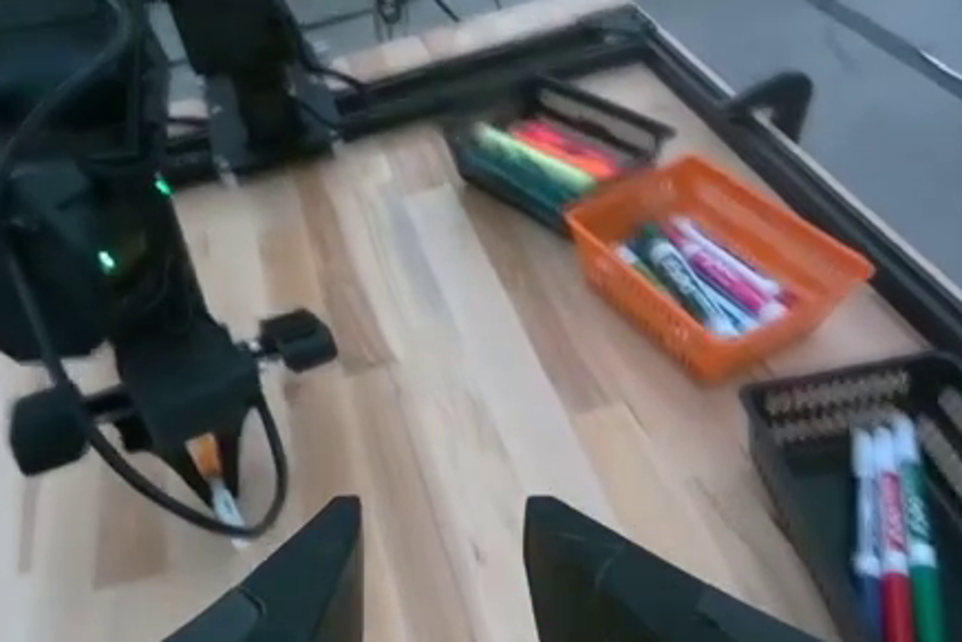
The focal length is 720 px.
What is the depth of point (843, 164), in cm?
180.1
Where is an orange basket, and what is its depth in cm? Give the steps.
Position in the image: (689, 190)
Opposite edges: (645, 329), (762, 194)
Size in the image = √((762 - 645)² + (329 - 194)²) = 179 px
Actual size ≈ 12.2 cm
Depth = focal length × actual size / size in the image = 720 × 12.2 / 179 = 49.1 cm
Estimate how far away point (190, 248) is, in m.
0.630
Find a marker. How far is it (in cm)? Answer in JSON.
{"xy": [905, 433], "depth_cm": 38.6}
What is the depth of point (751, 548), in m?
0.379
